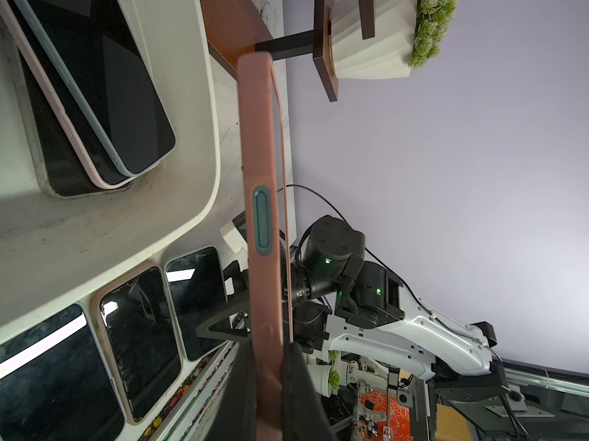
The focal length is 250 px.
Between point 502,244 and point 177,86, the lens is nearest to point 177,86.
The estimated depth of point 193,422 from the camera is 36.2 centimeters.
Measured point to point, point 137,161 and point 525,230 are 79.6 centimeters apart.
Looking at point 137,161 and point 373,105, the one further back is point 373,105.
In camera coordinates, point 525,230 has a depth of 62.3 centimeters.
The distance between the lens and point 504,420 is 57.2 centimeters.
